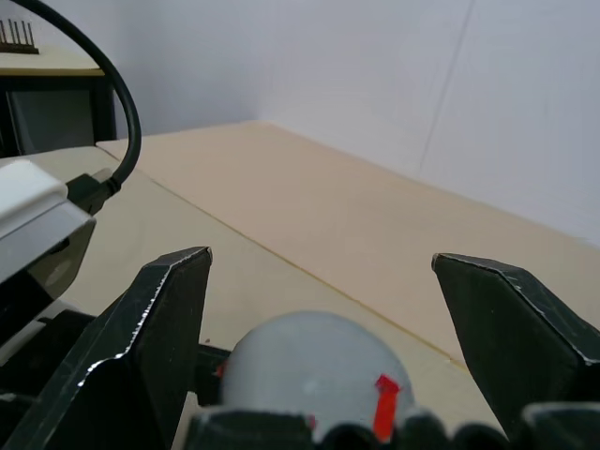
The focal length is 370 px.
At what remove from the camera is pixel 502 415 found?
7.3cm

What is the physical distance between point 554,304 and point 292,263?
322 mm

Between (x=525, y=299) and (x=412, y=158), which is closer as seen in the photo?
(x=525, y=299)

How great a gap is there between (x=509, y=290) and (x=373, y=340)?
0.035 meters

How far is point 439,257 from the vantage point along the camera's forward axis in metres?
0.103

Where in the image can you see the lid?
(308,375)

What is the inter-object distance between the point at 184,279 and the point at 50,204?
56 millimetres

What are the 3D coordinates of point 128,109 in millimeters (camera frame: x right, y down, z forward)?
(-78, -53, 172)

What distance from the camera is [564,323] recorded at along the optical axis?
0.062 meters

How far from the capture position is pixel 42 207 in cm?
10.3

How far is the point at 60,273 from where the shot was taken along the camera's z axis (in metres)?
0.122

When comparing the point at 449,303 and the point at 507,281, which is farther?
the point at 449,303

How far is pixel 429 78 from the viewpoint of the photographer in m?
0.626

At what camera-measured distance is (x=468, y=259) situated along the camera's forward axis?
9.0 centimetres

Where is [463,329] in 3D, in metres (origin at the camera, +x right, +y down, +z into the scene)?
(0.040, 0.026, 0.088)

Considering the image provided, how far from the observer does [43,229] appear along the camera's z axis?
10.2 centimetres

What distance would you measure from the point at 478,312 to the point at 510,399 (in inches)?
0.71

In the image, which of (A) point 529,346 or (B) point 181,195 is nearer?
(A) point 529,346
